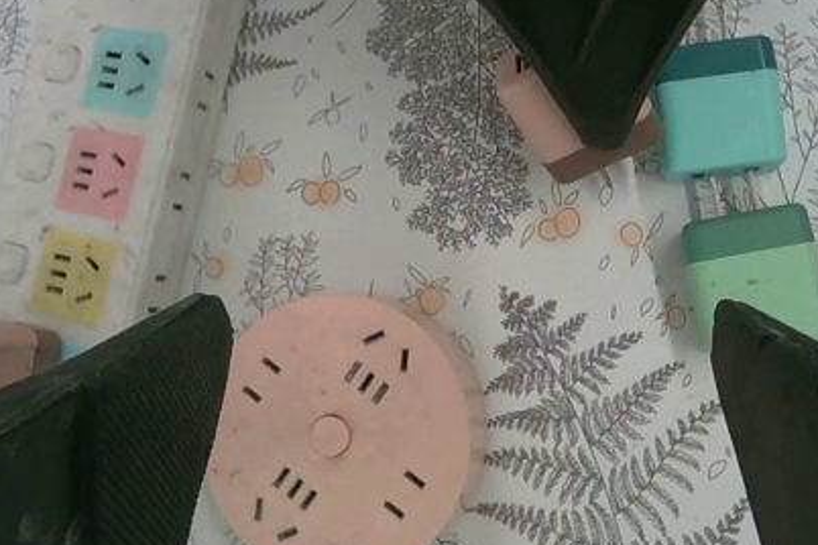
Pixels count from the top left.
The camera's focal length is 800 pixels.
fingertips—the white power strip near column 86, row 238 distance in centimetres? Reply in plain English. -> I'd put it at 21.9cm.
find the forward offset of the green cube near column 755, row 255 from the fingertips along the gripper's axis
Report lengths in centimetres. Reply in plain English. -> 7.7cm more.
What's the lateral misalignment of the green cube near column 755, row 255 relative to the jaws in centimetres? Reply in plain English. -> 9.4cm to the right or so.
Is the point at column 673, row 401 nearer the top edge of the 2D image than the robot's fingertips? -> No.
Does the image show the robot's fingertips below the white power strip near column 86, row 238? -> Yes.
